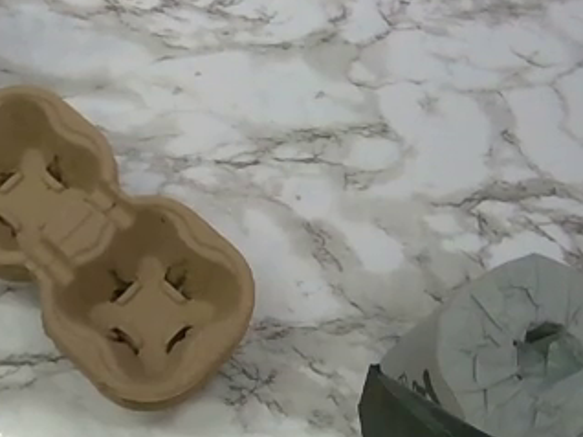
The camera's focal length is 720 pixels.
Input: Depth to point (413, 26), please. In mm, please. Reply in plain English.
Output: In this image, the depth of point (413, 26) is roughly 582 mm.
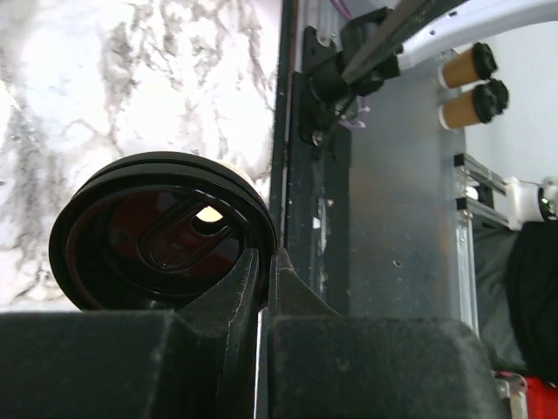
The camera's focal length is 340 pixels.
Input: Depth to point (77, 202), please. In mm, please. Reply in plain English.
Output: In this image, the depth of point (77, 202) is roughly 121 mm.
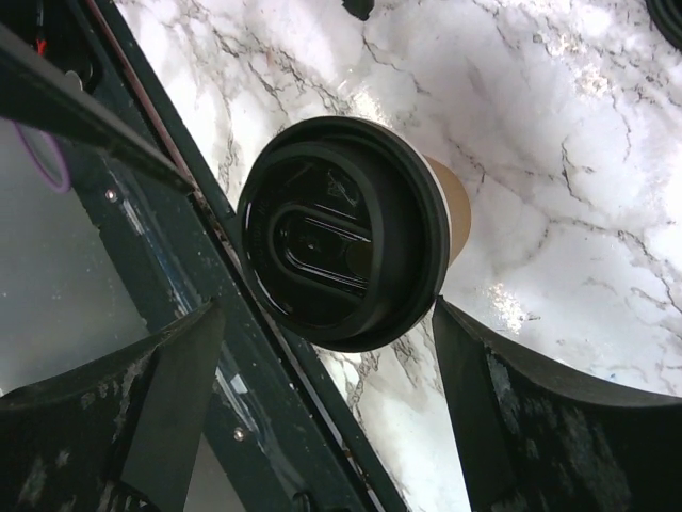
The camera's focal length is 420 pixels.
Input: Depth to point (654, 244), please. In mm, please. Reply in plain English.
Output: In this image, the depth of point (654, 244) is roughly 188 mm.
